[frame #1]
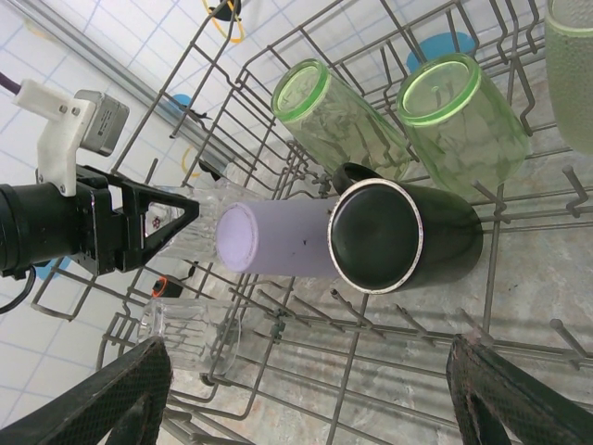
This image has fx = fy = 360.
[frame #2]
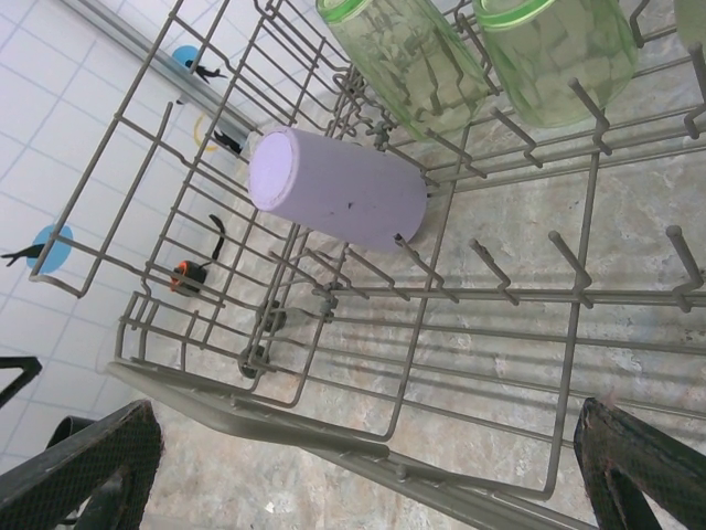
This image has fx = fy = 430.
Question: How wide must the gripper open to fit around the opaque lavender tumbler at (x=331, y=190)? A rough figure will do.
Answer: 0.07m.

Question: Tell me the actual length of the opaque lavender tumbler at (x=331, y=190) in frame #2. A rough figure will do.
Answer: 0.15m.

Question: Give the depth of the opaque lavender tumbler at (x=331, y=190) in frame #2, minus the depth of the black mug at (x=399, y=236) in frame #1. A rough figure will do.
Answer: 0.07m.

